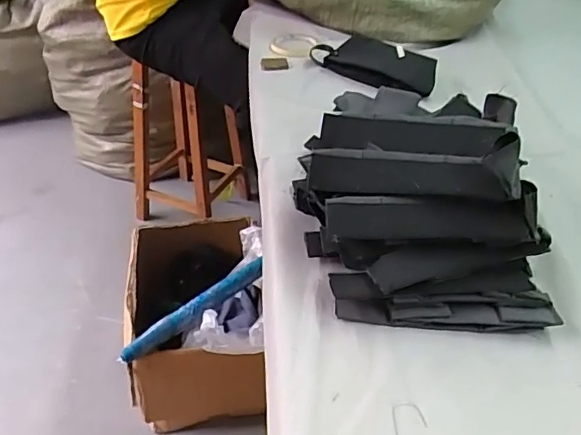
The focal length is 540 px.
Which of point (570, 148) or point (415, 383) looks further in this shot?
point (570, 148)

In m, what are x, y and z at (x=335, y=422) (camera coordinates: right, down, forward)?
(0.035, 0.157, 0.409)

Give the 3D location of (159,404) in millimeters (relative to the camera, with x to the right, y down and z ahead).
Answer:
(-266, 381, 1094)

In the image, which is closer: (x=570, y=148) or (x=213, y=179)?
(x=570, y=148)

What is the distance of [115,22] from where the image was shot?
1325mm

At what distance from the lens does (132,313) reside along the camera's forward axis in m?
1.105

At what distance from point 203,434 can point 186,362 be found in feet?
0.772

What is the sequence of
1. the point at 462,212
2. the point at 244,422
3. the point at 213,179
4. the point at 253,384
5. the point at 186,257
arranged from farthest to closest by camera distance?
the point at 213,179 → the point at 186,257 → the point at 244,422 → the point at 253,384 → the point at 462,212

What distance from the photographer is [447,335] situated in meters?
0.481

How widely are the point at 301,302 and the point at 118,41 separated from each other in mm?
1042

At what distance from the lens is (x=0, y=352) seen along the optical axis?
1.407m

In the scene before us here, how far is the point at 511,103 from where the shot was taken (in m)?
0.580

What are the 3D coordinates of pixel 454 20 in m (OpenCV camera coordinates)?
(0.322, -0.387, 1.046)

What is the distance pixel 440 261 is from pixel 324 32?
2.339ft

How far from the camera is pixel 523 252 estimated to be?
20.51 inches

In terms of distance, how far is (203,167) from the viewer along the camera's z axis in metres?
1.887

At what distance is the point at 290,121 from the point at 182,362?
54.1cm

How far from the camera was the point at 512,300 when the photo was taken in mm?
491

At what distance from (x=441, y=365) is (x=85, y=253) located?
1.420 m

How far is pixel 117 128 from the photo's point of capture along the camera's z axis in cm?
180.8

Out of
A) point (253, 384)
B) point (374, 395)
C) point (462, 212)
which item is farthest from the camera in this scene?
point (253, 384)

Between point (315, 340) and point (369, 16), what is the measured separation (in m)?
0.756

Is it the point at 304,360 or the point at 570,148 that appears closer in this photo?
the point at 304,360
